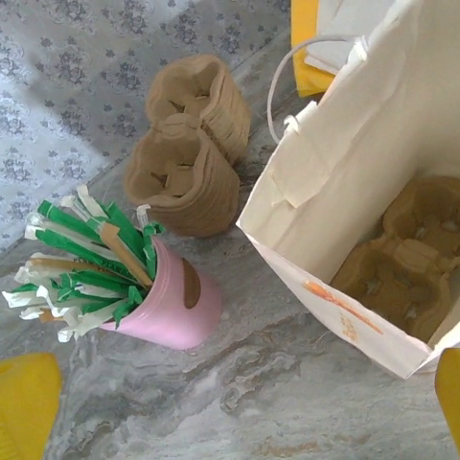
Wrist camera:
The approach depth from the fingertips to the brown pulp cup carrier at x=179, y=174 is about 385 millimetres.
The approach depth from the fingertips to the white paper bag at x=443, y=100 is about 266 millimetres.
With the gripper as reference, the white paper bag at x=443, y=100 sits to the right.
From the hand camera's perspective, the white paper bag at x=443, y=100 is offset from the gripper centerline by 35 millimetres up.
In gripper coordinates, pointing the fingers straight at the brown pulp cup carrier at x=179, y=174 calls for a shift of 82 millimetres left and 68 millimetres down.
